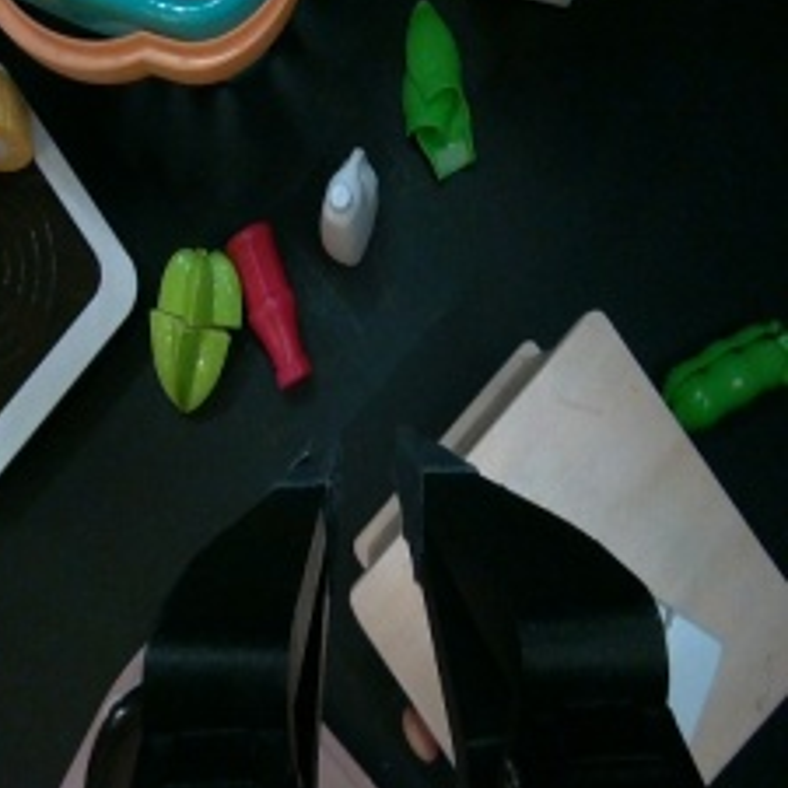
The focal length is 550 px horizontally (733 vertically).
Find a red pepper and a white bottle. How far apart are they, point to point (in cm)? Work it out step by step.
Red pepper: at (271, 302), depth ≈ 33.4 cm
White bottle: at (348, 204), depth ≈ 29.3 cm
Offset across the image ≈ 5.7 cm
Depth offset = 33.4 - 29.3 = 4.1 cm
Distance = sqrt(offset across the image^2 + depth offset^2) = sqrt(5.7^2 + 4.1^2) = 7.0 cm
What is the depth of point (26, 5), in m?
0.26
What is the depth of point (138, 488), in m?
0.36
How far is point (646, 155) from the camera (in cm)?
35.5
